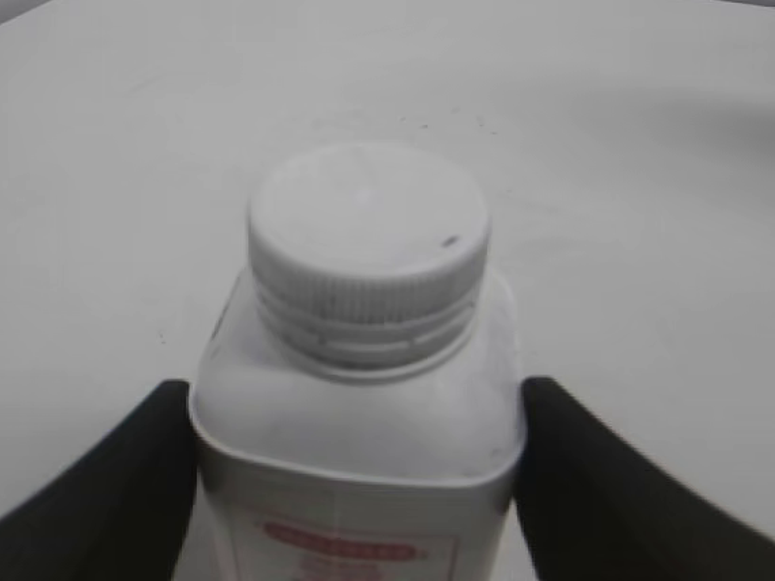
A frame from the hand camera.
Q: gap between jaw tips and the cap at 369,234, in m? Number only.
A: 0.041
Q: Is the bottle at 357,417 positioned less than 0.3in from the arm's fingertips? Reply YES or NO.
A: NO
